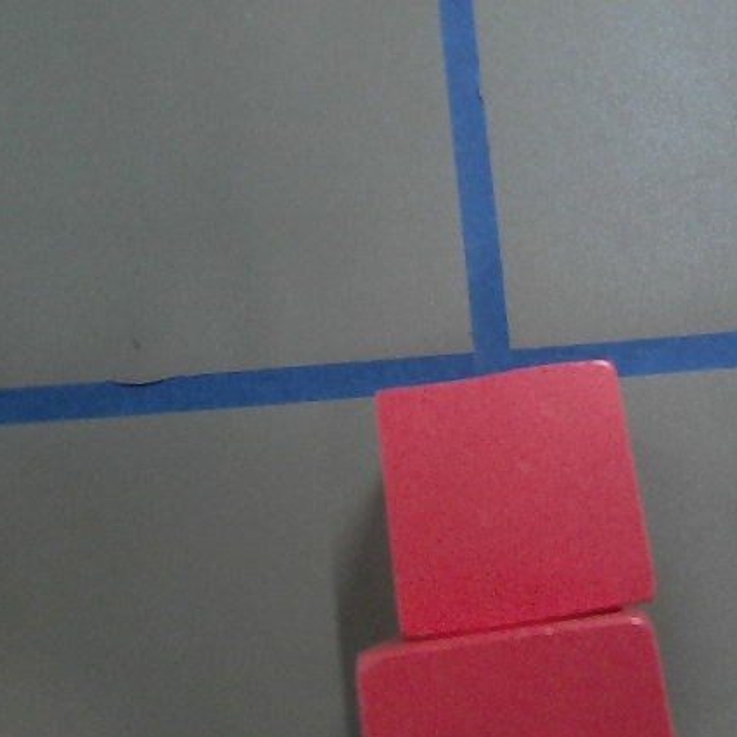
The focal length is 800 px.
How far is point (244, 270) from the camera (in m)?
0.224
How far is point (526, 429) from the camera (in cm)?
16.1
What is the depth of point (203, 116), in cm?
23.4
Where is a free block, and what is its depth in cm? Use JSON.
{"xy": [511, 504], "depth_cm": 15.9}
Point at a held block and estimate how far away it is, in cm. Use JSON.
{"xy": [511, 727], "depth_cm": 13.7}
